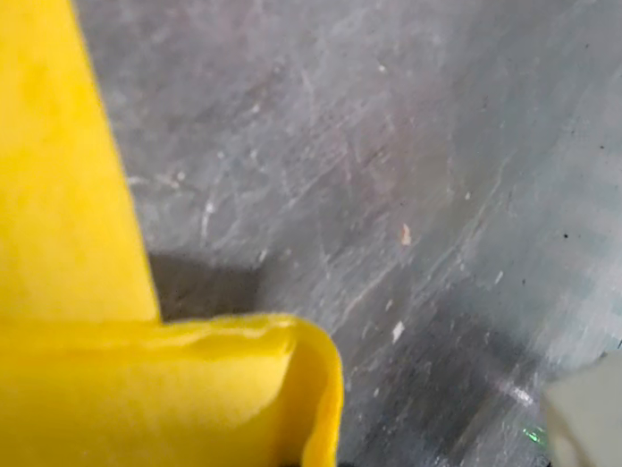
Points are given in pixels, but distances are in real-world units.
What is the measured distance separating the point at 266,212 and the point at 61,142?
34 millimetres

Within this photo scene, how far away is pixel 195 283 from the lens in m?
0.080

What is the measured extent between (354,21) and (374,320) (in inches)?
2.41

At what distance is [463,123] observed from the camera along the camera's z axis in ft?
0.390

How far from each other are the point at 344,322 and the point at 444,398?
0.249ft

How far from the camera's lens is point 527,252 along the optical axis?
7.27 inches

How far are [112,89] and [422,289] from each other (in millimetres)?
93

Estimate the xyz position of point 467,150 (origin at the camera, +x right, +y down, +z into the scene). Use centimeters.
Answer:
(3.3, -1.7, 12.5)

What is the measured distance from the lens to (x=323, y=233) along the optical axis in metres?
0.097

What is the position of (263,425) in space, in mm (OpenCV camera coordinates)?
(-6, 24, 85)

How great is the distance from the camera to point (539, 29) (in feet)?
0.419

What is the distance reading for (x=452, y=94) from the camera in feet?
0.361

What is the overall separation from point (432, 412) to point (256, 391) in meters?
0.105

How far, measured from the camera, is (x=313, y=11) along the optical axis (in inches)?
2.94

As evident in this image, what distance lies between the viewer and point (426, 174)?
11.5 centimetres

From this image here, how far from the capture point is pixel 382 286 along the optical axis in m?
0.120

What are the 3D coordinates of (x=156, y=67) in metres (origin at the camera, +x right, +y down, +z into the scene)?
(-0.016, -0.016, 0.061)
